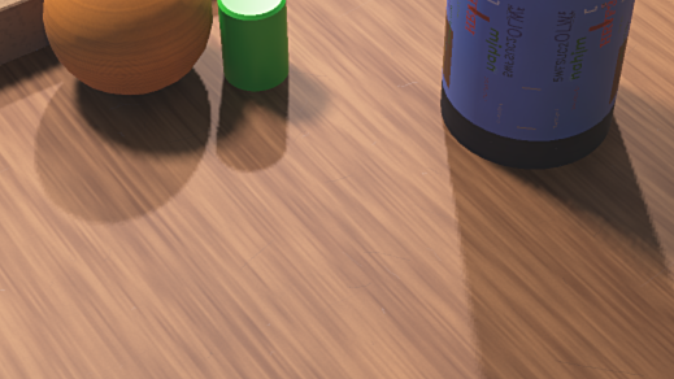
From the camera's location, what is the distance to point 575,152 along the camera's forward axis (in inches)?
19.61

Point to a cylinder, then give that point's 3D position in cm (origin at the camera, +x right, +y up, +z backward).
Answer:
(253, 33), at (-3.1, 5.8, -50.6)

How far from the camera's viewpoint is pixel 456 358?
0.442 metres

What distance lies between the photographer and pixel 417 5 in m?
0.564

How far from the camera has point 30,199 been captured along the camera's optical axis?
491mm

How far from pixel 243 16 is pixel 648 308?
7.07 inches

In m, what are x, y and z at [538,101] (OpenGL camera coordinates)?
(0.071, 0.031, -0.474)

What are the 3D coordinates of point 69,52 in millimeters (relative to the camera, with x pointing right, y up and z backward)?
(-98, 50, -498)

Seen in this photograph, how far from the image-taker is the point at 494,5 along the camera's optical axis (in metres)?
0.451

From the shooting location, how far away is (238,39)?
0.509 meters

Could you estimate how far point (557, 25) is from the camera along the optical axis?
449 millimetres

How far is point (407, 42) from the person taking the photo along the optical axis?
549 mm
